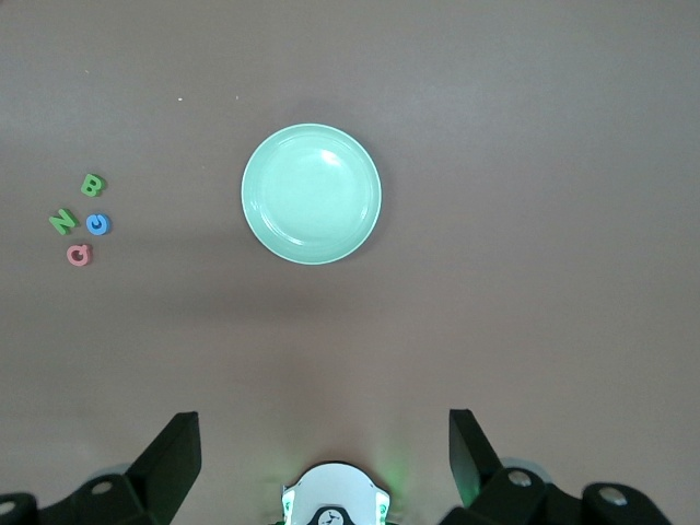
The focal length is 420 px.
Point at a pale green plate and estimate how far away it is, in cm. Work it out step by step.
Pixel: (310, 188)
Edges: (311, 124), (311, 264)
Apparent size = 264 - 124 = 140 px
Physical size ≈ 19.7 cm
Distance from the camera = focal length × physical size / apparent size = 420 × 19.7 / 140 = 59.1 cm
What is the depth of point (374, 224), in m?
0.606
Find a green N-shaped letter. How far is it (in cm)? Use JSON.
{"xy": [67, 221], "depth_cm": 63.6}
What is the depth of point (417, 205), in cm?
62.3
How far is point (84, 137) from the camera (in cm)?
61.1
